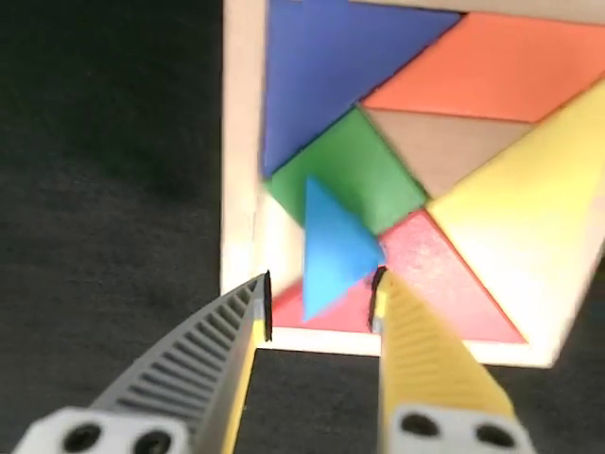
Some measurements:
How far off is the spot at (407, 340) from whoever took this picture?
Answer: Close to 9.7 cm.
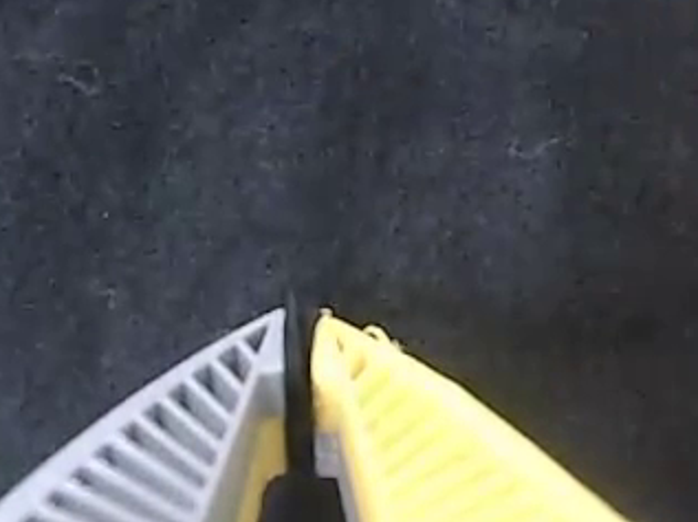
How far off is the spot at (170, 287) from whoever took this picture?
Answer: Close to 13.9 cm.
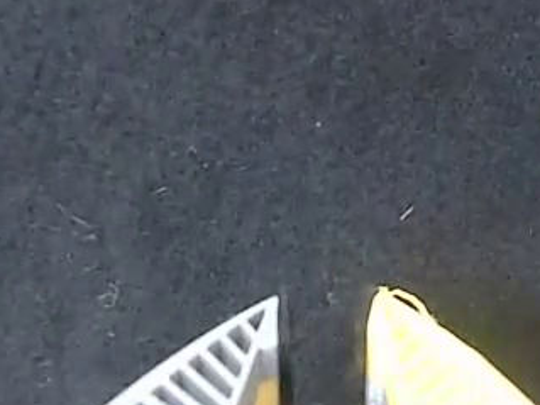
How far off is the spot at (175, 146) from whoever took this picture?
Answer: Close to 16.8 cm.
